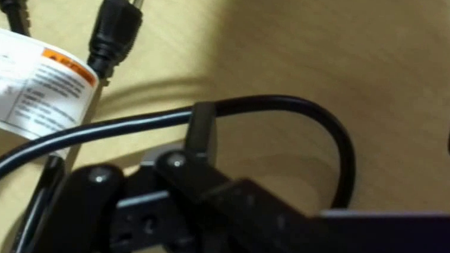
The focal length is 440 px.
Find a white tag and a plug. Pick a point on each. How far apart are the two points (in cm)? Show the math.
White tag: at (18, 84), depth ≈ 20.5 cm
Plug: at (119, 16), depth ≈ 21.9 cm
Difference across the image ≈ 5.5 cm
Depth difference = 21.9 - 20.5 = 1.4 cm
Straight-line distance = √(difference across the image² + depth difference²) = √(5.5² + 1.4²) = 5.7 cm
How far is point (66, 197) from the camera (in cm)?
9.9
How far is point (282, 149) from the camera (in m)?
0.229
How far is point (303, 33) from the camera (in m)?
0.255
